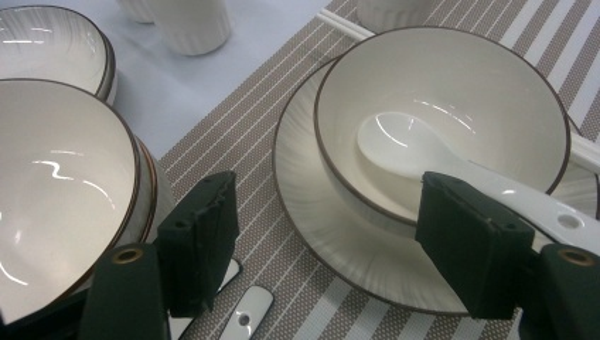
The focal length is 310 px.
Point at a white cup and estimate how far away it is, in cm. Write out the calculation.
Location: (384, 16)
Opposite edges: (358, 16), (426, 16)
Size in the image = 426 - 358 = 68 px
Physical size: about 5.8 cm
Depth = focal length * physical size / size in the image = 310 * 5.8 / 68 = 26.4 cm
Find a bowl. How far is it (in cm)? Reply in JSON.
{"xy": [433, 74], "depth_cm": 18.1}
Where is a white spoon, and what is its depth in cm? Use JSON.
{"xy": [401, 145], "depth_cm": 18.0}
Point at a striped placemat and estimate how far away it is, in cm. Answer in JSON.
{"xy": [548, 29], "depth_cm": 26.4}
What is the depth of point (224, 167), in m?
0.222
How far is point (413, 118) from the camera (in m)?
0.189
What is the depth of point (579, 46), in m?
0.253
